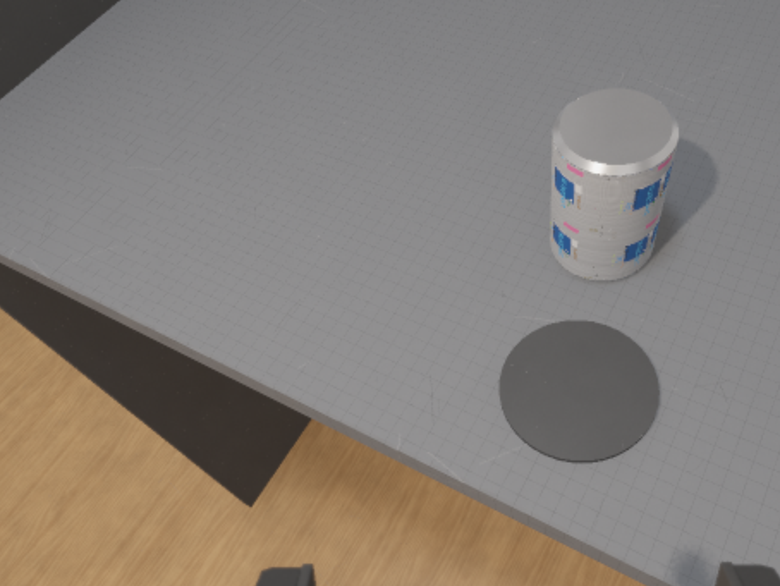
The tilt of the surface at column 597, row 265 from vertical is 0°.
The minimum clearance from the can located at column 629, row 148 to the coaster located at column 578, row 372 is 3.4 centimeters.
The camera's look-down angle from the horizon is 53°.
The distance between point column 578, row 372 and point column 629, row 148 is 14.1 centimeters.
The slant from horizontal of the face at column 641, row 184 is 90°.
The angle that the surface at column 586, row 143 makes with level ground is 0°.
